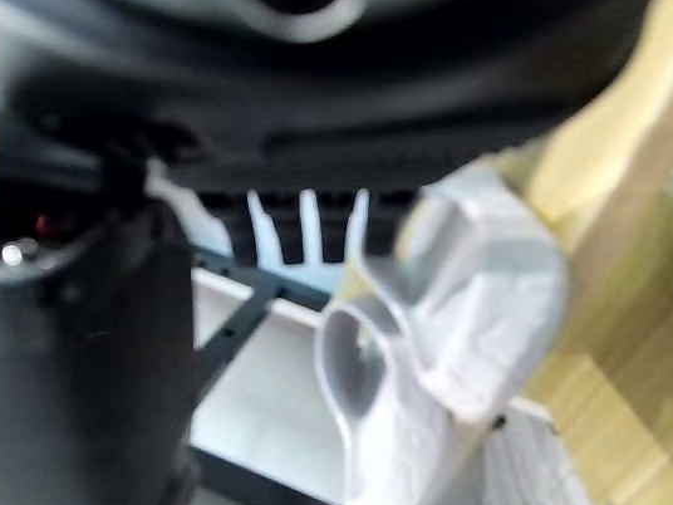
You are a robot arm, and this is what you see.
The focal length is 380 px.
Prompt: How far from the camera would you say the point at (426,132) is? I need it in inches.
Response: It's about 2.2 inches away.

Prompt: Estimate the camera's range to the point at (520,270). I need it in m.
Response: Roughly 0.164 metres.

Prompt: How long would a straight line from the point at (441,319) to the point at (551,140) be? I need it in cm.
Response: Around 10.2 centimetres, point to point.

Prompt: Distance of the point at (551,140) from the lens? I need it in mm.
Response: About 187 millimetres from the camera.

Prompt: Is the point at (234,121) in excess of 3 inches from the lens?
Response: No

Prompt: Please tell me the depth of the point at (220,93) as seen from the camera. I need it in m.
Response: About 0.050 metres from the camera.

